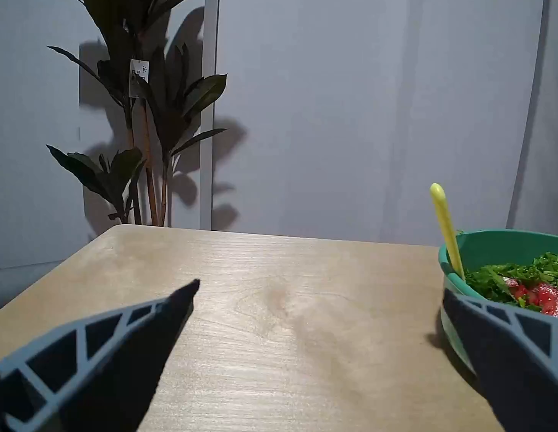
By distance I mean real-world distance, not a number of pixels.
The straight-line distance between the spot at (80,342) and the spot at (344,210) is 1.64 metres.
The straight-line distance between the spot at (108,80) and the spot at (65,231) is 0.89 metres.
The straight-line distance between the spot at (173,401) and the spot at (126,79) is 1.21 metres.
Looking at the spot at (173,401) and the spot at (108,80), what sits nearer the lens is the spot at (173,401).
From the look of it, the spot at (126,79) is 1.22 metres from the camera.
